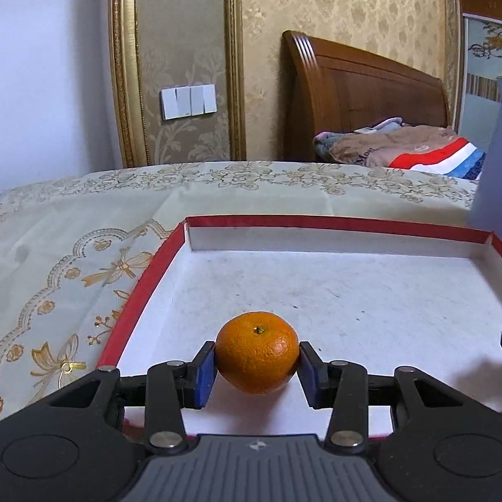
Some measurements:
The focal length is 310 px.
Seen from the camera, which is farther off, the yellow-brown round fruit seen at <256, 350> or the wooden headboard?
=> wooden headboard
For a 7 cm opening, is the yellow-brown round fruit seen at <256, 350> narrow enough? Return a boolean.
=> true
